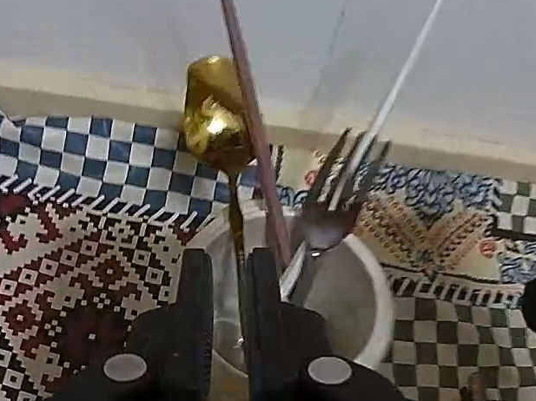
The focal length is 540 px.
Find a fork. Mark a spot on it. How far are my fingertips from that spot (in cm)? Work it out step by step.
Where the fingertips would meet: pixel (235, 270), depth ≈ 13.1 cm
Fork: pixel (333, 204), depth ≈ 22.2 cm
Forward = object depth - fingertip depth = 22.2 - 13.1 = 9.1 cm
Right of the fingertips ≈ 4.1 cm
Down from the fingertips ≈ -0.4 cm
Distance = √(forward² + right² + down²) = √(9.1² + 4.1² + (-0.4)²) = 10.0 cm
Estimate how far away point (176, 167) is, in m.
0.35
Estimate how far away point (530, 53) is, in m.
0.31
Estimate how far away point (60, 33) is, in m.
0.32
